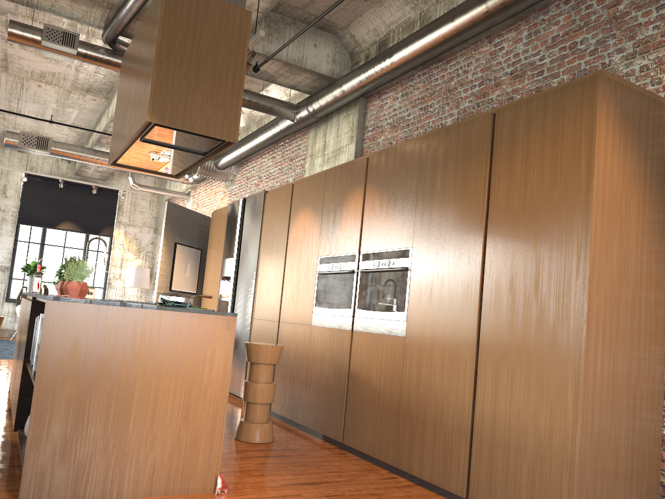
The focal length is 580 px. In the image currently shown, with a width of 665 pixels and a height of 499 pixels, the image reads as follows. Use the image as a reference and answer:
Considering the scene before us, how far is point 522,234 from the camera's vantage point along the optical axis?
406 centimetres

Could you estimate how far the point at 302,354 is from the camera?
669cm

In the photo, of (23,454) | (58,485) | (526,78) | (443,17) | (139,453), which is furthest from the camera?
(443,17)

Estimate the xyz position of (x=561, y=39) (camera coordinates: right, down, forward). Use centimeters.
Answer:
(204, -203, 514)

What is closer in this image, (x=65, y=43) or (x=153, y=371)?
(x=153, y=371)

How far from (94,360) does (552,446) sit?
295 centimetres

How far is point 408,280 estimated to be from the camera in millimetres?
5118

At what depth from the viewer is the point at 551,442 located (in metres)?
3.64

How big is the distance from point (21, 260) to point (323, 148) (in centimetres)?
1105

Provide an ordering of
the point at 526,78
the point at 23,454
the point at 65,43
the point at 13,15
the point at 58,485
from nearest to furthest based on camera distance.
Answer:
1. the point at 58,485
2. the point at 23,454
3. the point at 526,78
4. the point at 65,43
5. the point at 13,15

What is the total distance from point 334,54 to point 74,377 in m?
6.07

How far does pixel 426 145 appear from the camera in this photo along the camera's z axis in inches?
202

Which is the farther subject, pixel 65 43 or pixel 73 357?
pixel 65 43

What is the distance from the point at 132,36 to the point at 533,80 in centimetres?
506

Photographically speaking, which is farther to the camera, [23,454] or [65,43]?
[65,43]

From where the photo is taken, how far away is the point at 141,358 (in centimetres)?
381

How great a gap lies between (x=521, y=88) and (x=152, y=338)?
404 centimetres

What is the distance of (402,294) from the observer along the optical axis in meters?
5.18

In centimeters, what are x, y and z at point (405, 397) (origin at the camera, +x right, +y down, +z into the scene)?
(63, 111, 495)

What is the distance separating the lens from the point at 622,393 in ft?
12.1

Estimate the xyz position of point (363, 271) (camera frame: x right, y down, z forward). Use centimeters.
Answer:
(31, 3, 577)

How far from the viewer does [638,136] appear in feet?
12.7

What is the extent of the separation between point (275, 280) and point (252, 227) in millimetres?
1260
